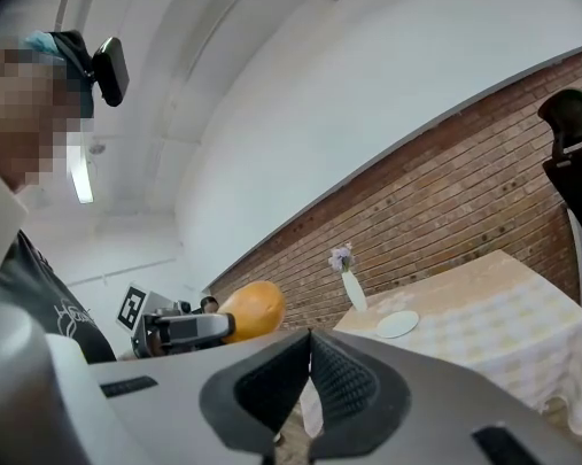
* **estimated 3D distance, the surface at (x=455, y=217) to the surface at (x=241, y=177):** 164.6cm
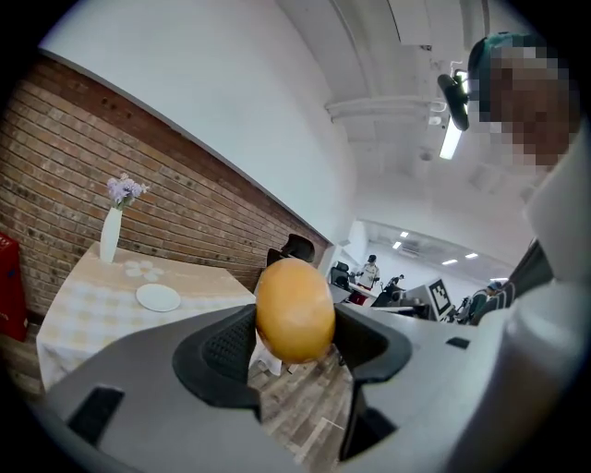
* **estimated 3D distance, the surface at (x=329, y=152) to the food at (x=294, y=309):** 204.6cm
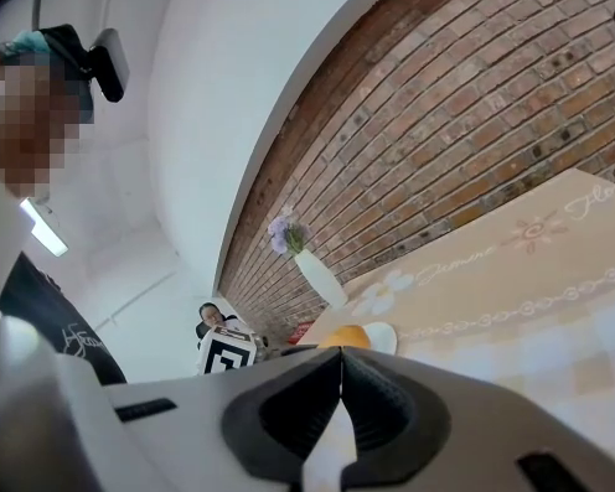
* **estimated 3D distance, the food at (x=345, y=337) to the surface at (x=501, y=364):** 19.6cm
